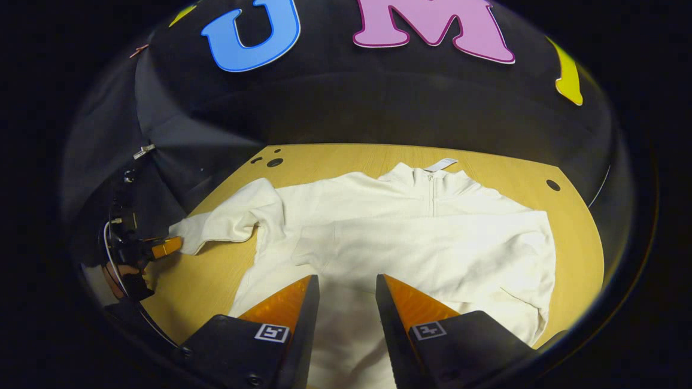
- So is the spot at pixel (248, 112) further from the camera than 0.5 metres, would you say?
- no
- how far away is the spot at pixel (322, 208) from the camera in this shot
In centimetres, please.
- I'd say 15.9 centimetres.
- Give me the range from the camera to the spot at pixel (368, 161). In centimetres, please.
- It's 21.2 centimetres away.
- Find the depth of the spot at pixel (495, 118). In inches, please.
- Somewhere near 5.8 inches.
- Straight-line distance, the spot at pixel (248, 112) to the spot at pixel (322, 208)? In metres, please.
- About 0.199 metres apart.
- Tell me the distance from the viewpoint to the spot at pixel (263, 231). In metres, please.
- About 0.143 metres from the camera.
